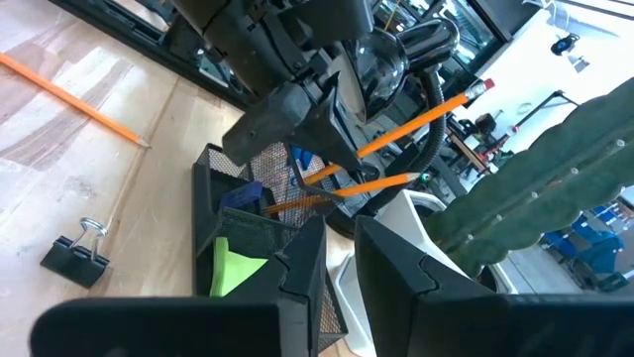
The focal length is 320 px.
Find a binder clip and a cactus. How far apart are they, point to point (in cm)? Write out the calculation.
Binder clip: pixel (75, 262), depth ≈ 19.9 cm
Cactus: pixel (565, 177), depth ≈ 24.3 cm
Offset across the image ≈ 34.6 cm
Depth offset = 24.3 - 19.9 = 4.4 cm
Distance = √(offset across the image² + depth offset²) = √(34.6² + 4.4²) = 34.9 cm
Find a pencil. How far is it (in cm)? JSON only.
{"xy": [30, 74], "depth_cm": 29.7}
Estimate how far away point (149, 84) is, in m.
0.42
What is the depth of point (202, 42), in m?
0.48
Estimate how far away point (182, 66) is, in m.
0.48
